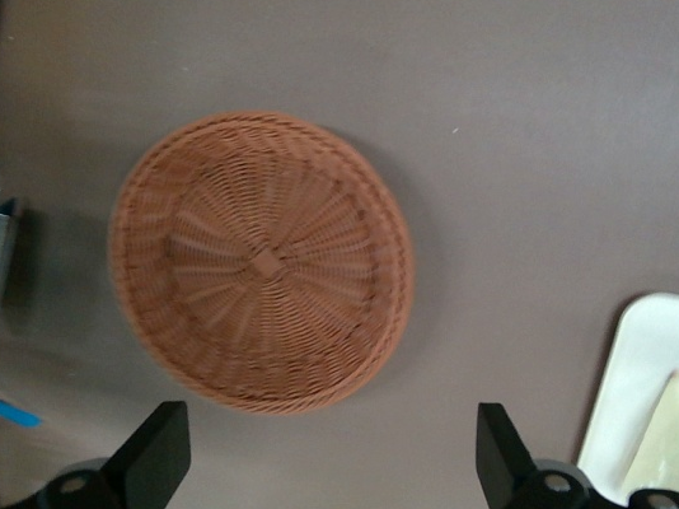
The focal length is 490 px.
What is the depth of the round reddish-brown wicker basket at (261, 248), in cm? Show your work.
Actual span ≈ 29.1 cm
Edges: (168, 136), (357, 388)
Span in the image = √((357 − 168)² + (388 − 136)²) = 315 px
Distance = focal length × actual span ÷ span in the image = 490 × 29.1 ÷ 315 = 45.3 cm
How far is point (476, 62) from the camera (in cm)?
44.3
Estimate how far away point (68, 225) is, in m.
0.532
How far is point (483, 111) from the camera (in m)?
0.452
